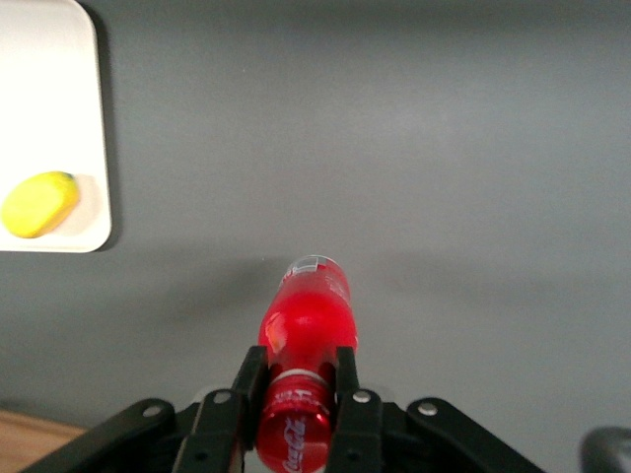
the tray @ (54, 118) depth from viewpoint (mm): 404
camera range gap pixel (499, 424) over pixel (177, 454) (mm): 444
pixel (234, 157) depth estimate (mm): 426
pixel (552, 378)–the tray @ (54, 118) distance (mm): 689
pixel (505, 274) distance from viewpoint (mm): 474
pixel (611, 279) distance from lens (mm): 484
